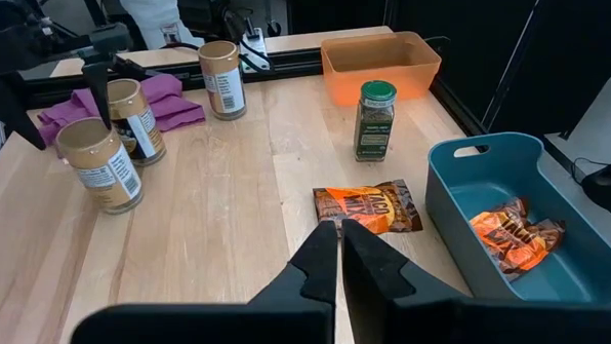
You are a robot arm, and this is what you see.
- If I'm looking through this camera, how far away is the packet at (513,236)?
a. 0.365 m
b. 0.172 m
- a
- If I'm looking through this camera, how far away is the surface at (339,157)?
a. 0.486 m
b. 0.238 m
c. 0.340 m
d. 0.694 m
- a
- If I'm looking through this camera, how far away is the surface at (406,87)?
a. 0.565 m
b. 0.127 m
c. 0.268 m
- a
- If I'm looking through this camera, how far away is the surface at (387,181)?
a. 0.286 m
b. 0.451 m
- b
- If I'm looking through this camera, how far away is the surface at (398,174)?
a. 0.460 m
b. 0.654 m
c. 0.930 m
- a
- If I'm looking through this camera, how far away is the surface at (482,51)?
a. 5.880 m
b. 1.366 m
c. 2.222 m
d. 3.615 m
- b
